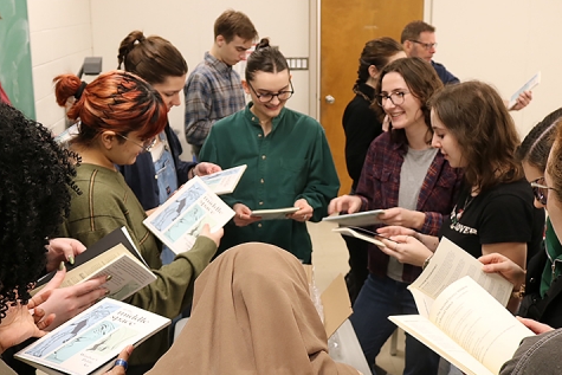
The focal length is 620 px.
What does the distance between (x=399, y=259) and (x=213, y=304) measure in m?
1.16

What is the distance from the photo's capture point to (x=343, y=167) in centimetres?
639

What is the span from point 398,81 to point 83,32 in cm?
369

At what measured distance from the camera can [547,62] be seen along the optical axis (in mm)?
6456

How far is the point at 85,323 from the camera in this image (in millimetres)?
1543

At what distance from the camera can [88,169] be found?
1.88 meters

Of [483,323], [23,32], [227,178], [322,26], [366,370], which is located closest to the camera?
[483,323]

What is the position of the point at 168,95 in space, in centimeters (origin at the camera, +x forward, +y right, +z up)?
(261, -48, 39)

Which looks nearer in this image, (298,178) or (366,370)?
(366,370)

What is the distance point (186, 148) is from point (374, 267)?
3.84 metres

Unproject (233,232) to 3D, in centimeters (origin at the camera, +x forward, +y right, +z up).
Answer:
(276, -21, -20)

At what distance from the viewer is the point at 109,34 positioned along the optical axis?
19.2 ft

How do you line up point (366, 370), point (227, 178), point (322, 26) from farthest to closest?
1. point (322, 26)
2. point (227, 178)
3. point (366, 370)

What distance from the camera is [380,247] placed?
2.49 metres

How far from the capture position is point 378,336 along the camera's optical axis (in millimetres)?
2607

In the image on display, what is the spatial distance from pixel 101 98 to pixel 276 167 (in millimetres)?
1020

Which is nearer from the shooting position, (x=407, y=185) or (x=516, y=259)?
(x=516, y=259)

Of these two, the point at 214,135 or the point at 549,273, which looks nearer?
the point at 549,273

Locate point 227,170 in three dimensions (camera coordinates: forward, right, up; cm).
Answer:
(262, -23, 7)

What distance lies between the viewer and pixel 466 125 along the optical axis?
216 cm

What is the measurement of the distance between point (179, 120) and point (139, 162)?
3.75m

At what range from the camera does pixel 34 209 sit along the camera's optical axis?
92cm

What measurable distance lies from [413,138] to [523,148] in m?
0.75
